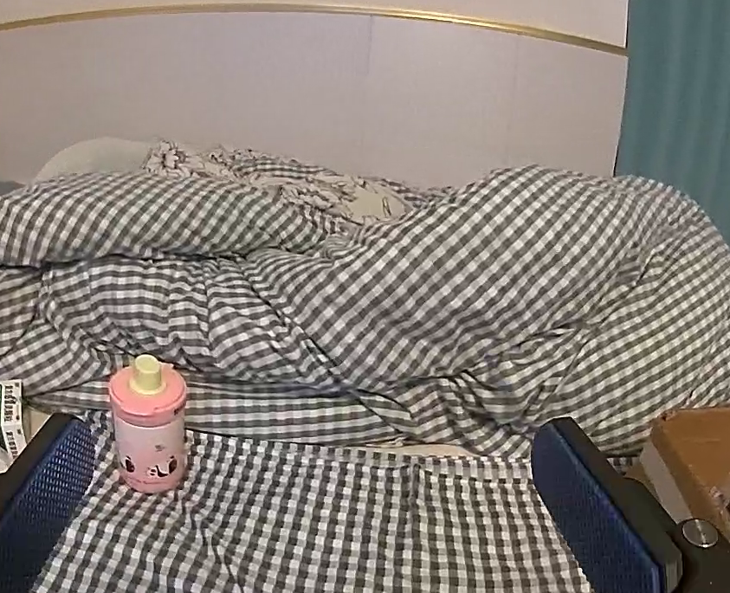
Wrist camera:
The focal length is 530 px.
Q: Along the viewing direction, how far away is the spot at (580, 18) (inches)? Digits only.
A: 48.3
Q: In this photo, does the spot at (592, 170) lie less than 22 in from the point the shot was taken from?
A: no
Q: Compare the spot at (491, 417) with the spot at (698, 544): which one is closer to the camera?
A: spot at (698, 544)
